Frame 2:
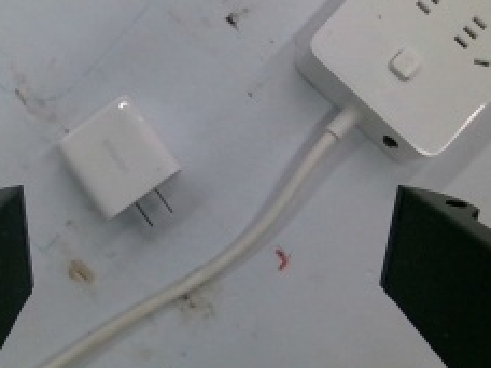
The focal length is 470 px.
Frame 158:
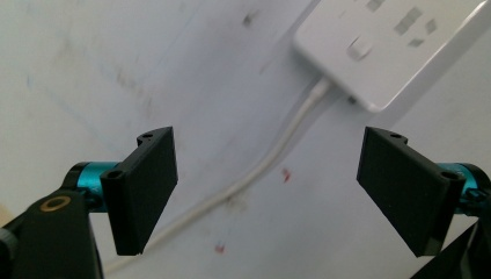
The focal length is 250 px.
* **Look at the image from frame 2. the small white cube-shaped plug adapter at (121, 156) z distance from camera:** 0.237 m
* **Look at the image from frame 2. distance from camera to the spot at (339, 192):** 0.271 m
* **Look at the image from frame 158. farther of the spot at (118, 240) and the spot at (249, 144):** The spot at (249, 144)
